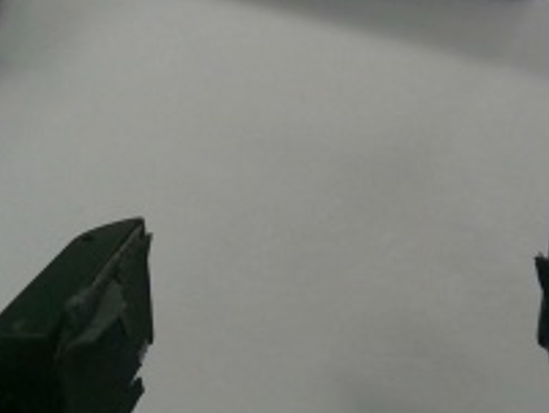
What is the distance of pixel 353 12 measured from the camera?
238mm

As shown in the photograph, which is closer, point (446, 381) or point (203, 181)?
point (446, 381)

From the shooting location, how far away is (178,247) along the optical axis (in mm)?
184

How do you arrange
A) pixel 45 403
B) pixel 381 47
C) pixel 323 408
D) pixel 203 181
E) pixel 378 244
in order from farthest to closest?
pixel 381 47 → pixel 203 181 → pixel 378 244 → pixel 323 408 → pixel 45 403

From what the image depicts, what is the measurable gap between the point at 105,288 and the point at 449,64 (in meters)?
0.172

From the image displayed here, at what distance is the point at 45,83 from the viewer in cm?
23.6

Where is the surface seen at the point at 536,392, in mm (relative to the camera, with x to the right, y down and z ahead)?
(66, 47, 145)

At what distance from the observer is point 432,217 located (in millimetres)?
179

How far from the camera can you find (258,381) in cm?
15.6

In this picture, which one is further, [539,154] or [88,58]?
[88,58]

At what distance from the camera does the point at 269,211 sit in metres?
0.187

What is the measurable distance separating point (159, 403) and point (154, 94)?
4.63 inches

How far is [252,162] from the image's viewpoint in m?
0.200

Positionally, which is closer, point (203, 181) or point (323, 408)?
point (323, 408)

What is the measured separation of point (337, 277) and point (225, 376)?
4.2 cm

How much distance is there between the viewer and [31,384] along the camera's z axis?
6.7 cm

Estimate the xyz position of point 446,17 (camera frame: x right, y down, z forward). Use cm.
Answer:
(6.7, -7.3, 23.0)

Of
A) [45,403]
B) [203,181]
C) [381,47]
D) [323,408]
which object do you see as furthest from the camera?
[381,47]

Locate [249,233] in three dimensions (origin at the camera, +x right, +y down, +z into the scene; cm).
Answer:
(-0.7, 0.8, 18.4)

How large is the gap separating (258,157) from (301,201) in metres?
0.024

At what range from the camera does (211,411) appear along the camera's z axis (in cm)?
15.3

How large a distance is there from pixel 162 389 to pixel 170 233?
0.050 meters

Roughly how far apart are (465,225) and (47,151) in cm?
14.5
